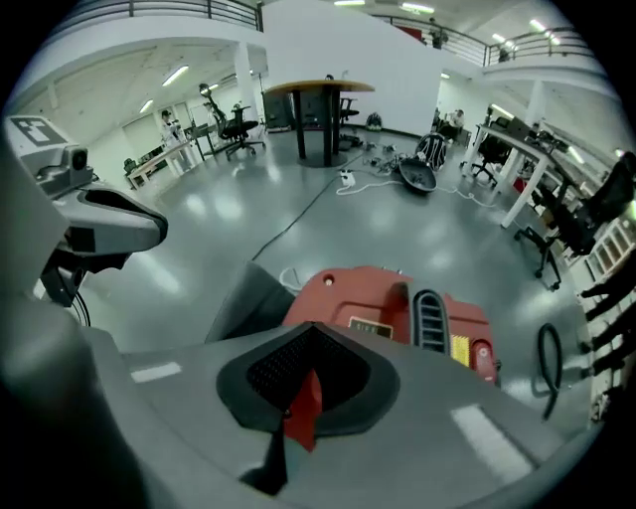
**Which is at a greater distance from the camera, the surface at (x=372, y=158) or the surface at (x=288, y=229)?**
That's the surface at (x=372, y=158).

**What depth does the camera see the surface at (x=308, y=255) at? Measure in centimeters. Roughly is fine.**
Estimated at 71 centimeters.

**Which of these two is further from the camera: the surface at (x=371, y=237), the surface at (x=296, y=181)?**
The surface at (x=296, y=181) is the farther one.

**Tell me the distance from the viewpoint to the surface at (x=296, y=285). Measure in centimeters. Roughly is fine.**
About 62 centimeters.

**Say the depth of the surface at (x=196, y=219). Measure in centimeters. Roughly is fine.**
The camera is 96 centimeters from the surface at (x=196, y=219).

